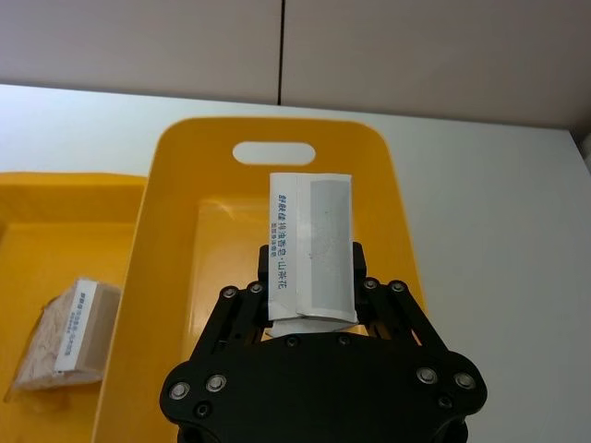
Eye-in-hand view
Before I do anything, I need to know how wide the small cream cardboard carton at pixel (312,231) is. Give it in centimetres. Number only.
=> 3.5
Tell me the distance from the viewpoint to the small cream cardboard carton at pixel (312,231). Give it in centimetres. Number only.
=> 15.2
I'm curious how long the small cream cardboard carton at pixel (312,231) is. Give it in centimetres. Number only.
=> 6.1
